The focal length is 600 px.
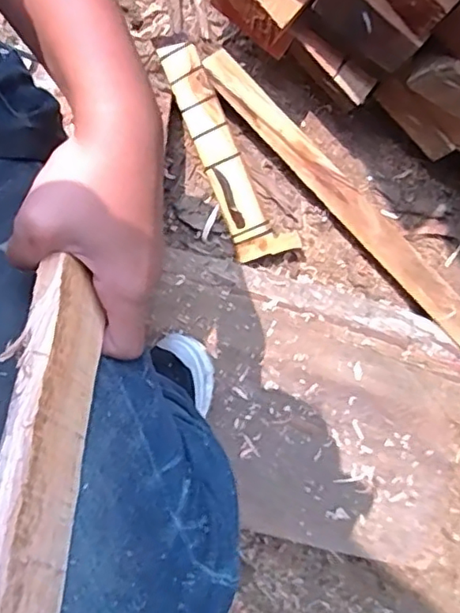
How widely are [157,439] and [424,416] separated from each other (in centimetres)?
56.0

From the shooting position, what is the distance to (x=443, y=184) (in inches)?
35.34

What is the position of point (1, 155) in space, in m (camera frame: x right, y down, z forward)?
(-0.148, -0.098, 0.369)

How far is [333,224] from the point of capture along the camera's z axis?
0.881 meters

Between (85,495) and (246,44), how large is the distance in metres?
0.752

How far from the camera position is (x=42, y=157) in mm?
383

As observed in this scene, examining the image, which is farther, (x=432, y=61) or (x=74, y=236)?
(x=432, y=61)

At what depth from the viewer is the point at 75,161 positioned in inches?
11.26

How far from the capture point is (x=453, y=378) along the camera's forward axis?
82.4 centimetres

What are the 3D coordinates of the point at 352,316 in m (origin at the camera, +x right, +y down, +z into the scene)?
(0.163, 0.010, 0.830)

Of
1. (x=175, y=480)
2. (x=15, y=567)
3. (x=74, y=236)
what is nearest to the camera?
(x=15, y=567)

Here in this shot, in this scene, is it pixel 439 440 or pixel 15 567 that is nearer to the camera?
pixel 15 567

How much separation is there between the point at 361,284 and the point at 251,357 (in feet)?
0.747

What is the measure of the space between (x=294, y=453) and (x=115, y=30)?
60.5cm

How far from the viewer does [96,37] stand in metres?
0.285

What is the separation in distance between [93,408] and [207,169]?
57.9 cm

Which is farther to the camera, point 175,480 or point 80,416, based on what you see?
point 175,480

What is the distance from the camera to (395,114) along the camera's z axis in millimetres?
807

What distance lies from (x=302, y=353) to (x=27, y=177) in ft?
1.621

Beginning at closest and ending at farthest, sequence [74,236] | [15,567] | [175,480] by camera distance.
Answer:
[15,567], [74,236], [175,480]

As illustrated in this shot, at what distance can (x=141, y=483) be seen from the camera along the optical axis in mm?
309

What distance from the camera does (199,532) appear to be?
1.122 ft

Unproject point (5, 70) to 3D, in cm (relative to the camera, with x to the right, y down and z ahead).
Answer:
(-16.6, -17.5, 41.8)
